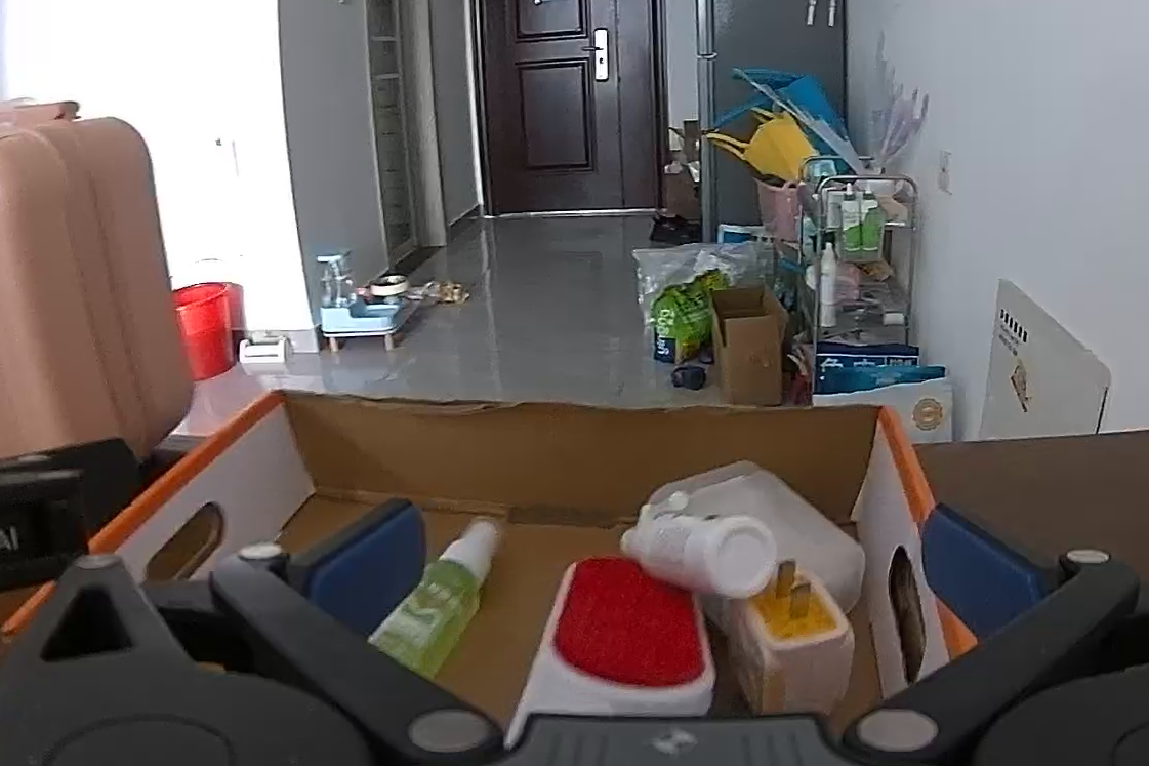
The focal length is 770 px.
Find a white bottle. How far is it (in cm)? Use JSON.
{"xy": [711, 556], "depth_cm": 24.1}
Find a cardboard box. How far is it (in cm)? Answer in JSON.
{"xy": [751, 324], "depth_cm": 207.0}
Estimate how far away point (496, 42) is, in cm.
424.2
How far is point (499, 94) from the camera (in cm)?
435.5
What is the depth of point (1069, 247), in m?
1.015
